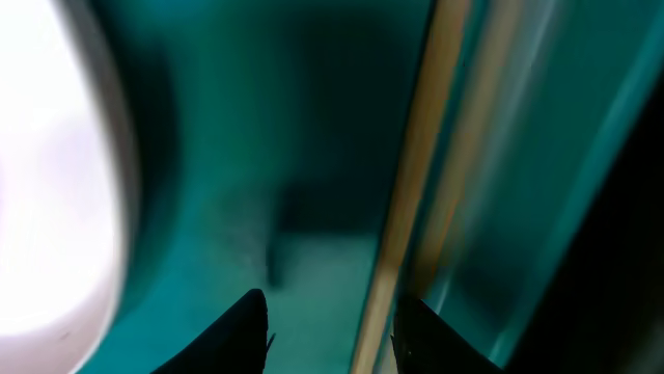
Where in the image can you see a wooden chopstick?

(409, 187)

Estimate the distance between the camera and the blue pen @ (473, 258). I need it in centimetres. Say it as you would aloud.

not found

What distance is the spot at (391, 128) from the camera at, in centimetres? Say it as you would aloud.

eight centimetres

